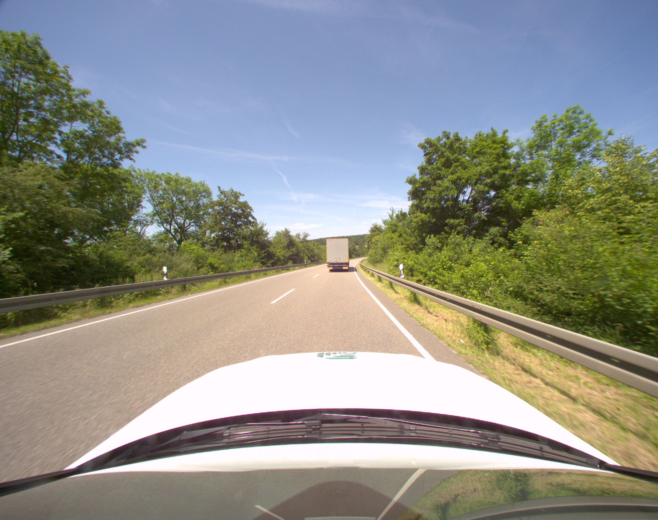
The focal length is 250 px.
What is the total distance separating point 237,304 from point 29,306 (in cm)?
470

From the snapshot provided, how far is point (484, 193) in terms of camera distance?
15.1 meters

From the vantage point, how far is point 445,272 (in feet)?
42.5

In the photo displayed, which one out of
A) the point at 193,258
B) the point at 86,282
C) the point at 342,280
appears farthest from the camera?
the point at 193,258

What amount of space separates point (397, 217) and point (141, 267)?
32.9m

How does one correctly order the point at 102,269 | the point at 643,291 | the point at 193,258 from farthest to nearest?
the point at 193,258 → the point at 102,269 → the point at 643,291

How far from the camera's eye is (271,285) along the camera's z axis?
49.3ft

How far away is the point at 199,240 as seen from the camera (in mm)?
37510

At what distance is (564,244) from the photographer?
15.6ft

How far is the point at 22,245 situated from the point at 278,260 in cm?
2733

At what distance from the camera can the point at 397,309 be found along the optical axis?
740cm

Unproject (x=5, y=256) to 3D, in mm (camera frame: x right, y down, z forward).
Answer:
(-9710, -57, 7283)

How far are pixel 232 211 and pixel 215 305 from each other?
99.8ft

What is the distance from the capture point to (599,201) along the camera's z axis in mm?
9921

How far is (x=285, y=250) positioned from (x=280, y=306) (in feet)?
116

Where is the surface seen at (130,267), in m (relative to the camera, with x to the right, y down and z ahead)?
(-9.77, 0.45, 11.82)

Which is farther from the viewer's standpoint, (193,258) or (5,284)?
(193,258)

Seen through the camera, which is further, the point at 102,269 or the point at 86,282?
the point at 102,269

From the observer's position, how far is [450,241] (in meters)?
14.4

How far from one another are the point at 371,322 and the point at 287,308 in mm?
2855

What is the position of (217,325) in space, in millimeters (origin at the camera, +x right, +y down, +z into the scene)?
(-2756, 1566, 5834)

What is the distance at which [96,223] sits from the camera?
36.6ft
